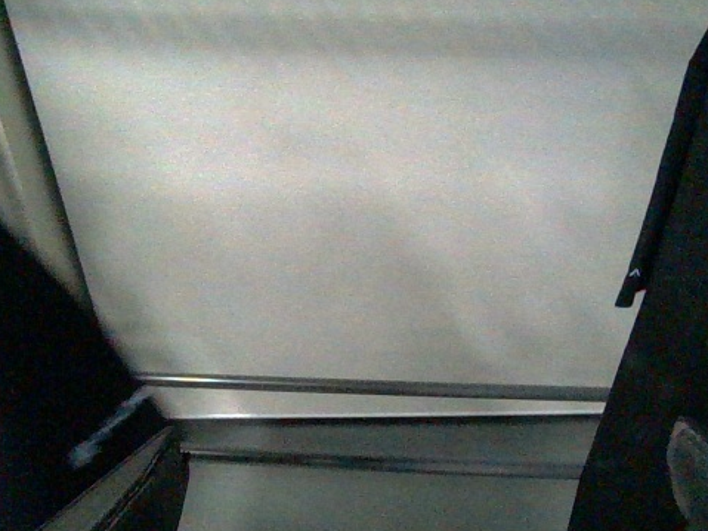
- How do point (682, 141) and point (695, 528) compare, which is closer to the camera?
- Point (695, 528).
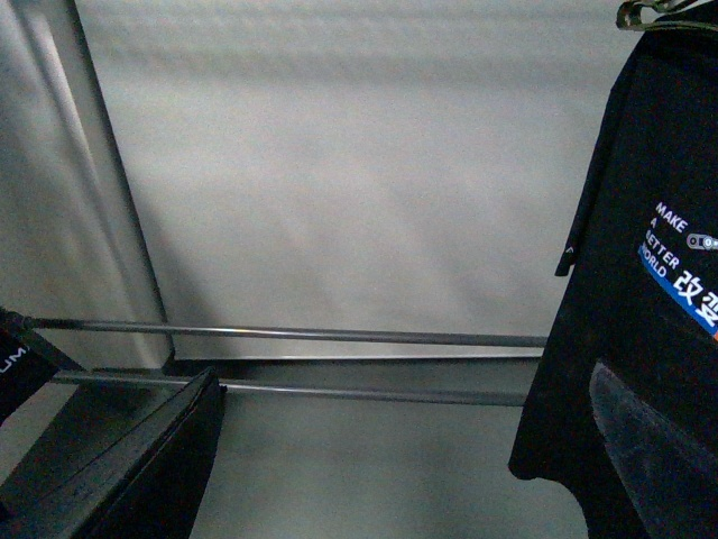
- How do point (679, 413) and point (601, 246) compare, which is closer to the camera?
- Point (679, 413).
